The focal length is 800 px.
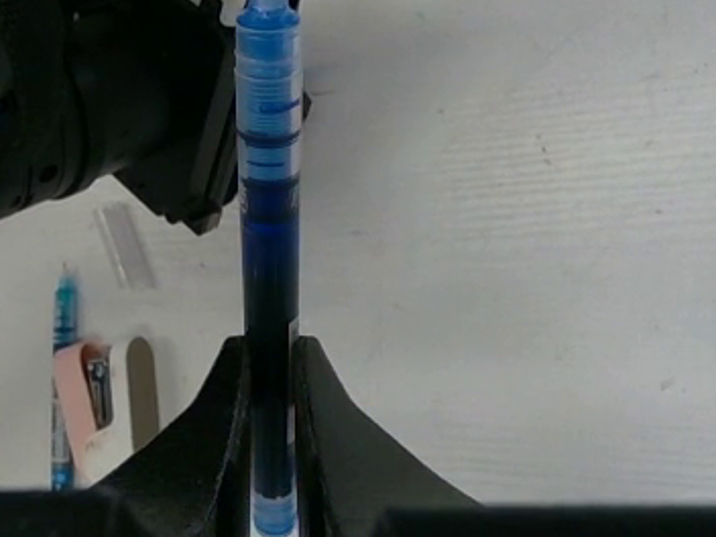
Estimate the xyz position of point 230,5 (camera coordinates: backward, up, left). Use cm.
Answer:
(-21.8, 7.3, 3.5)

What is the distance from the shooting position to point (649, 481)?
31.4 cm

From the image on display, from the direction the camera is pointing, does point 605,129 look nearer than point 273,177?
No

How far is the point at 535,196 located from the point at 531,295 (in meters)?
0.040

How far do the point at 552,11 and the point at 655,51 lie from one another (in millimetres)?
43

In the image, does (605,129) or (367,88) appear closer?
(605,129)

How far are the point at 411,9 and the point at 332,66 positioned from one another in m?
0.041

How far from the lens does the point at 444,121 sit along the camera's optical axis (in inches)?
13.26

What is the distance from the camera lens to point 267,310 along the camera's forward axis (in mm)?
131

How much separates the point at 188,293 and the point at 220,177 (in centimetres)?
10.8

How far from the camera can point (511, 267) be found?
0.328 meters

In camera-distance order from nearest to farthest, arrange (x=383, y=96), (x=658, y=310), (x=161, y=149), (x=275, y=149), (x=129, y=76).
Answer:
(x=275, y=149)
(x=129, y=76)
(x=161, y=149)
(x=658, y=310)
(x=383, y=96)

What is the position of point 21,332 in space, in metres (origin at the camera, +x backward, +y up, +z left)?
(-0.383, -0.032, 0.166)

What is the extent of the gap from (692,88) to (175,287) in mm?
230

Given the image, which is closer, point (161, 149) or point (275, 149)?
point (275, 149)

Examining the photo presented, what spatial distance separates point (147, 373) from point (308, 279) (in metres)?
0.085

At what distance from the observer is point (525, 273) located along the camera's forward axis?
32.7 cm

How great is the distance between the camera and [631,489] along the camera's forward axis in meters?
0.315

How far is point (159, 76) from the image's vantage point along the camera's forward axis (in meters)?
0.233

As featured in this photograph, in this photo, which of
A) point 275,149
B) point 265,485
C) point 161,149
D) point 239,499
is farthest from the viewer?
point 161,149

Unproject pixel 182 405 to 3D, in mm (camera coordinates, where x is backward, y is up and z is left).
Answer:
(-361, -62, 80)

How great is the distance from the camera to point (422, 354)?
0.336m

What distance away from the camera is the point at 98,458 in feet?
1.122
